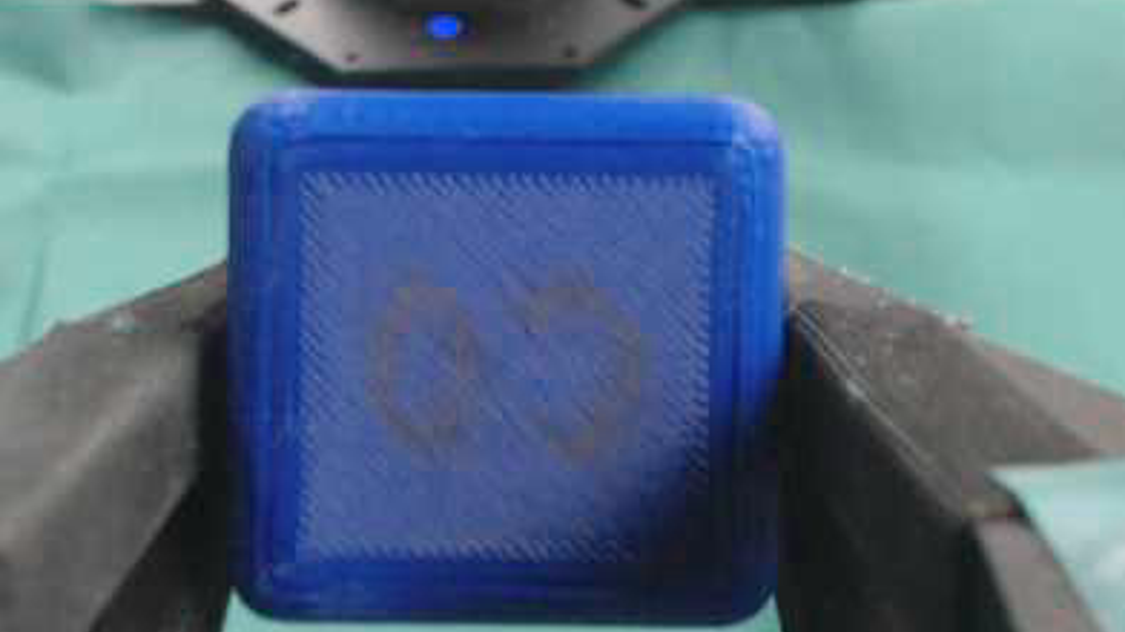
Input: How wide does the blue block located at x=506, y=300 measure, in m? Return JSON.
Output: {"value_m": 0.042}
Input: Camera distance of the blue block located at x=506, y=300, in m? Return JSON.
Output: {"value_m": 0.140}
